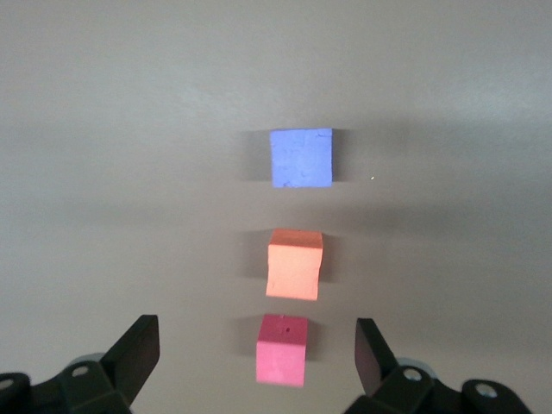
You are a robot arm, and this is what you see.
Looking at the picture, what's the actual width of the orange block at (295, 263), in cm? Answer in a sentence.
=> The true width of the orange block at (295, 263) is 5.9 cm.
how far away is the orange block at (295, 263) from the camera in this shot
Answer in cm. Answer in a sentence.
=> The camera sees the orange block at (295, 263) at a depth of 37.1 cm.
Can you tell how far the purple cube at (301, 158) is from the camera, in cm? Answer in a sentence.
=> From the lens, the purple cube at (301, 158) is about 34.0 cm away.
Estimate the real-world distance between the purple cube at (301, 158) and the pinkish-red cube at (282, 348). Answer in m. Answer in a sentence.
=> In the real scene, the purple cube at (301, 158) and the pinkish-red cube at (282, 348) are separated by 0.229 m, point to point.
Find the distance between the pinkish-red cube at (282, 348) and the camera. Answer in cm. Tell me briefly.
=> The depth of the pinkish-red cube at (282, 348) is 40.2 cm.
